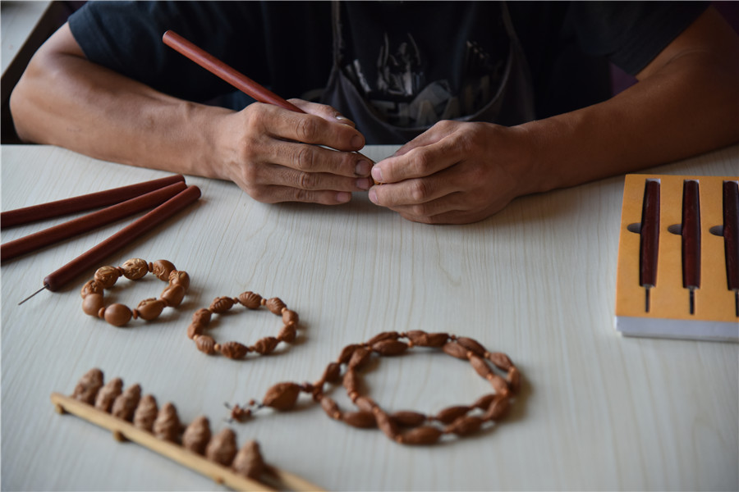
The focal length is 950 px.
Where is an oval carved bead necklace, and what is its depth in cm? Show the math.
Pixel: (403, 419)
Edges: (228, 407), (519, 384)
Size in pixels = sqrt((519 - 228)^2 + (407 - 384)^2) = 292 px
True size: about 17.0 cm
Distance from the camera = focal length * true size / size in pixels = 950 * 17.0 / 292 = 55.3 cm
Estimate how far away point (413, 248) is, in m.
0.665
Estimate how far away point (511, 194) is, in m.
0.692
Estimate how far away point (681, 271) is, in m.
0.606
